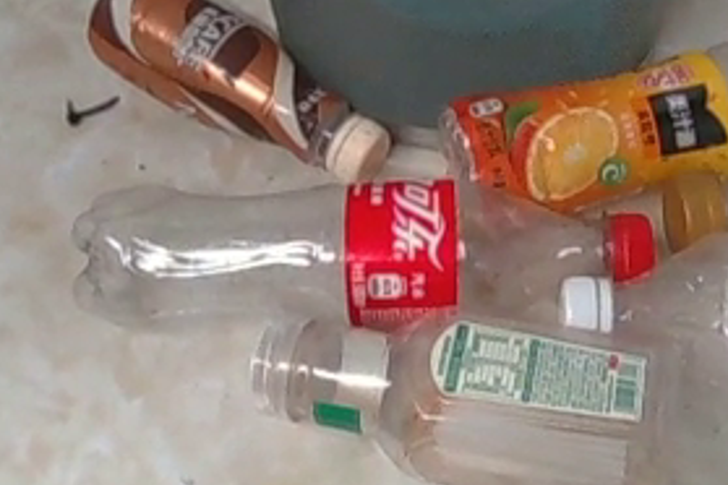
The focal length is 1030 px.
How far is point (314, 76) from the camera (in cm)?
51.9
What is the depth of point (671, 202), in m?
0.45
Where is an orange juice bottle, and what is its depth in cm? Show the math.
Pixel: (575, 144)
Edges: (650, 66), (673, 173)
Size in pixels = √((673 - 650)² + (173 - 66)²) = 109 px
Real size ≈ 5.0 cm
Distance = focal length · real size / size in pixels = 1030 · 5.0 / 109 = 47.2 cm
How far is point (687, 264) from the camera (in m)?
0.41
